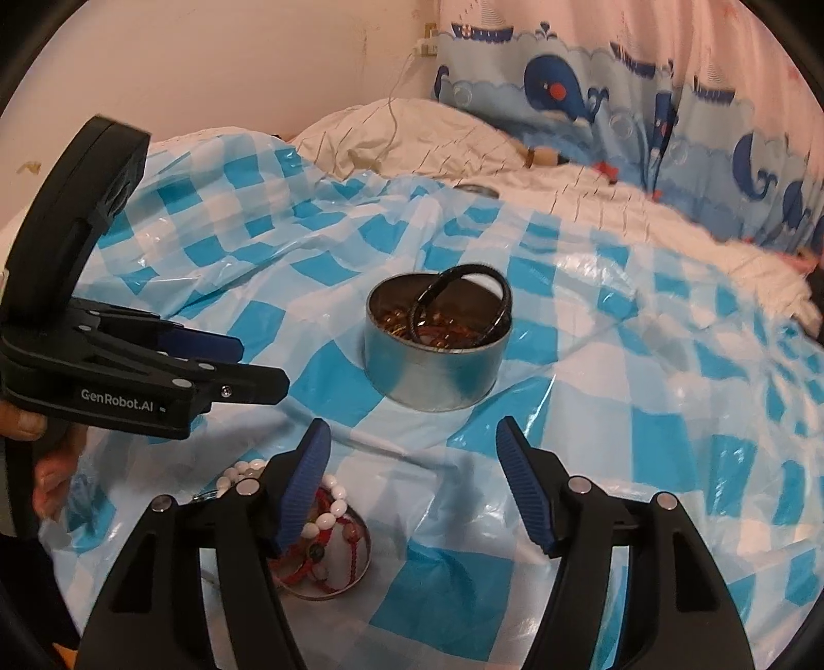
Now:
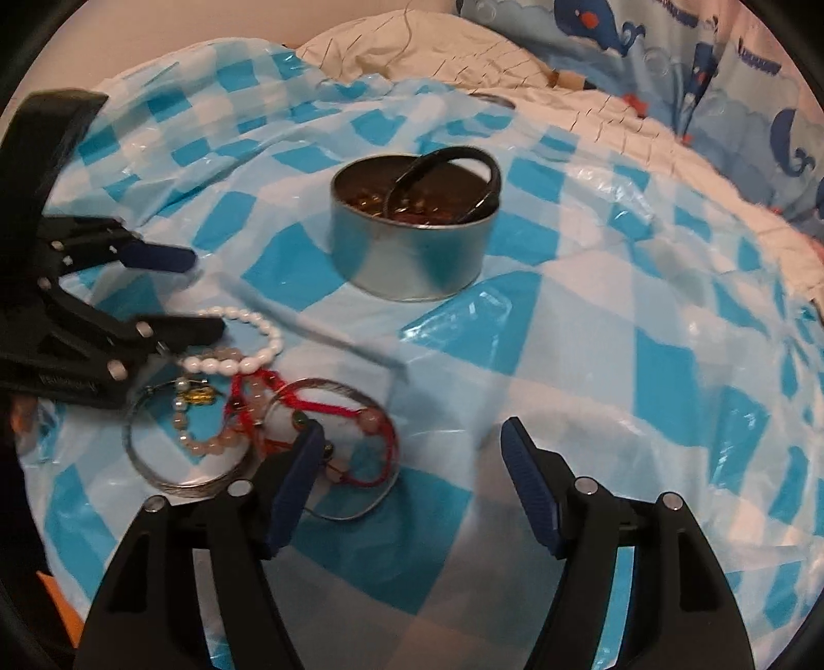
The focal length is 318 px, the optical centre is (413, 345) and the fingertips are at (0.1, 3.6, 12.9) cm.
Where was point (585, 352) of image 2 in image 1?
[591, 437]
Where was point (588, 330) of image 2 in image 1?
[592, 419]
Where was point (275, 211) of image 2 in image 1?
[308, 327]
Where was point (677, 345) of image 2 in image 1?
[667, 412]
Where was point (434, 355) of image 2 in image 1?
[474, 457]
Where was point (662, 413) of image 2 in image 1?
[659, 474]
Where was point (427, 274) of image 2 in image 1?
[458, 388]
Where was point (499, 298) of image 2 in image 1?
[520, 404]
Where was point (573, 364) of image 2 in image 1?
[581, 447]
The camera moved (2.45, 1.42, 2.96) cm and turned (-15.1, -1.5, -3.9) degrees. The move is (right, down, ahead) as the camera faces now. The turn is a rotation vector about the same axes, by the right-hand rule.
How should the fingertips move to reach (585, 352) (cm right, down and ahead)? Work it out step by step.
Match in image 1: (591, 437)
Lens distortion: too large to triangulate
Depth by eye: about 12.9 cm
Right of the camera: about 7.8 cm
Down from the camera: about 0.3 cm
Offset = (right, down, depth) - fingertips = (7.8, 0.3, 12.9) - (0.1, 3.6, 12.9) = (7.7, -3.3, 0.0) cm
If I closed now, would that point be between the fingertips? no
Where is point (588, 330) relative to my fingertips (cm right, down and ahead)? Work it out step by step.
Match in image 1: (592, 419)
Lens distortion: too large to triangulate
Depth by eye: about 13.4 cm
Right of the camera: about 8.3 cm
Down from the camera: about -0.7 cm
Offset = (right, down, depth) - fingertips = (8.3, -0.7, 13.4) - (0.1, 3.6, 12.9) = (8.2, -4.3, 0.5) cm
If I closed now, would that point be between the fingertips? no
